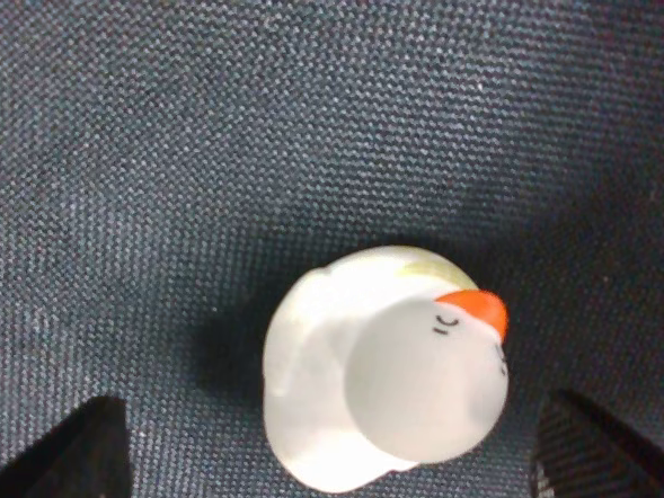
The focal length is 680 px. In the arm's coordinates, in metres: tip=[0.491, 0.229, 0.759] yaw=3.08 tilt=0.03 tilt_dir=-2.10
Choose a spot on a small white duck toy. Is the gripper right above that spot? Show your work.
Small white duck toy: at (382, 378)
Going straight down, the gripper lands at: (328, 438)
Gap right in the picture: about 0.008 m
Gap up in the picture: about 0.017 m
Picture right, in the arm's axes = (cos(yaw), sin(yaw)) = (cos(3.08), sin(3.08)) = (-0.998, 0.062)
Picture up, in the arm's axes = (-sin(yaw), cos(yaw)) = (-0.062, -0.998)
Move = gap right * picture right + gap up * picture up = 0.008 * (-0.998, 0.062) + 0.017 * (-0.062, -0.998) = (-0.009, -0.016) m
New position = tip + move = (0.491, 0.229) + (-0.009, -0.016) = (0.482, 0.213) m
Length of the move = sqrt((-0.009)^2 + (-0.016)^2) = 0.018 m
Lined up (within 0.02 m)? 0.018 < 0.02, so yes
